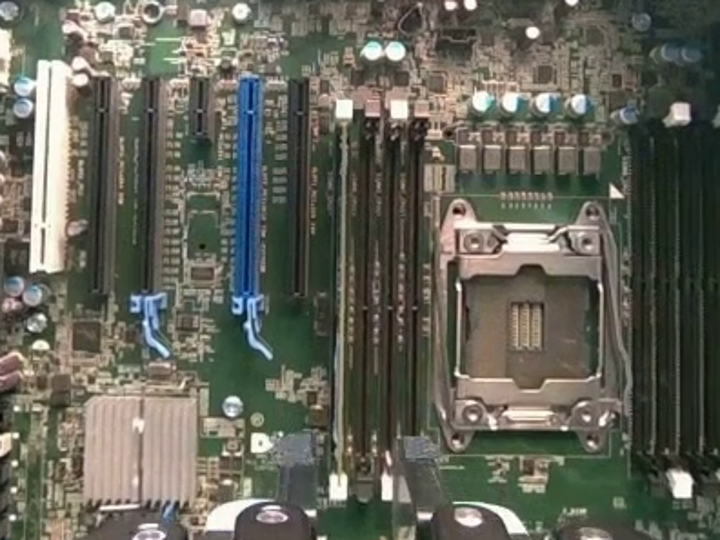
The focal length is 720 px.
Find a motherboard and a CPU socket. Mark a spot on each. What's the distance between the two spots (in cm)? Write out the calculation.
Motherboard: at (346, 211), depth ≈ 30.0 cm
CPU socket: at (528, 337), depth ≈ 29.7 cm
Gap across the image ≈ 9.2 cm
Depth gap = 30.0 - 29.7 = 0.3 cm
Total distance = √(gap across the image² + depth gap²) = √(9.2² + 0.3²) = 9.2 cm
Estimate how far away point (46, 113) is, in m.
0.291
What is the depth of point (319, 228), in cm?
30.2
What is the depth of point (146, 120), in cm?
29.7
